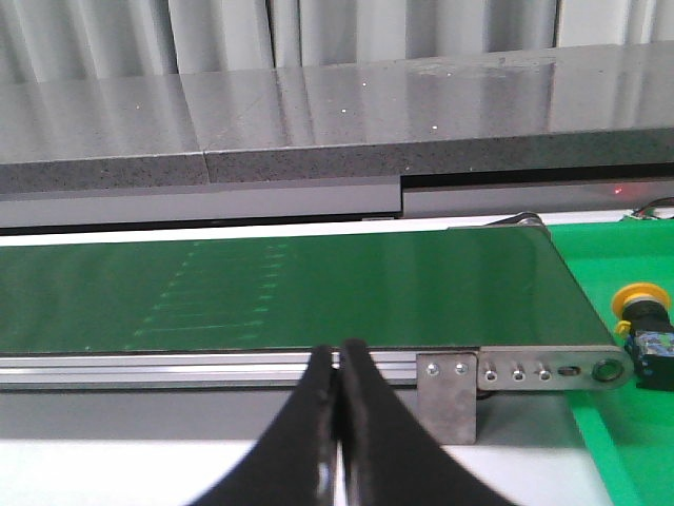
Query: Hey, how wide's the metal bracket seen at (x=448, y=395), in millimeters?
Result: It's about 33 mm across.
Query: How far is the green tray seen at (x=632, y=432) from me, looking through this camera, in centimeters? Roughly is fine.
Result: It's about 31 cm away.
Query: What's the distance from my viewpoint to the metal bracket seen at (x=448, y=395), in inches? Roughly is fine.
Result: The camera is 12 in from the metal bracket seen at (x=448, y=395).
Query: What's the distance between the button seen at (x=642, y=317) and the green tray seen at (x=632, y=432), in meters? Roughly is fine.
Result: ~0.09 m
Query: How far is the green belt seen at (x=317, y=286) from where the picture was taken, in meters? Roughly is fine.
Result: The green belt seen at (x=317, y=286) sits about 0.36 m away.
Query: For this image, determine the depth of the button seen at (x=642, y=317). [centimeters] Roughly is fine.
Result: Close to 37 cm.
